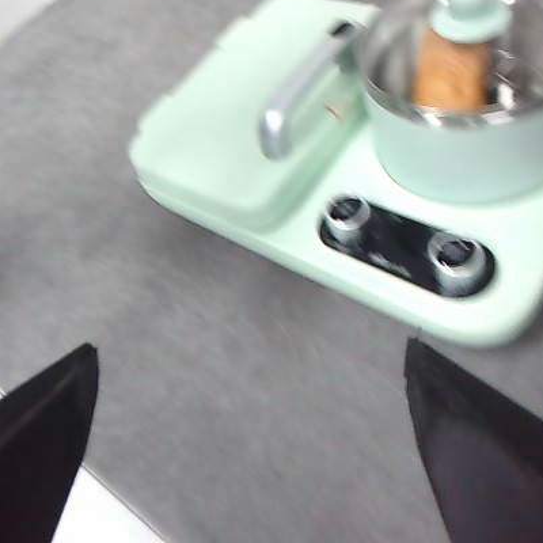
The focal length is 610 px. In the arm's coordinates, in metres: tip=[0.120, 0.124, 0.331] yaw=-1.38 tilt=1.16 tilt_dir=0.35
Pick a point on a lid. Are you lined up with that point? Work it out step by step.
Lid: at (540, 27)
Going straight down, the gripper lands: below the image
Error right in the image ≈ 0.156 m
Error up in the image ≈ 0.332 m
Image right, in the arm's axes = (cos(yaw), sin(yaw)) = (cos(-1.38), sin(-1.38)) = (0.190, -0.982)
Image up, in the arm's axes = (-sin(yaw), cos(yaw)) = (0.982, 0.190)
Move = error right × image right + error up × image up = 0.156 × (0.190, -0.982) + 0.332 × (0.982, 0.190) = (0.356, -0.090) m
Goal = tip + move = (0.120, 0.124) + (0.356, -0.090) = (0.476, 0.034) m
Length of the move = √(0.356² + (-0.090)²) = 0.367 m
Lined up (within 0.02 m)? 0.367 ≥ 0.02, so no
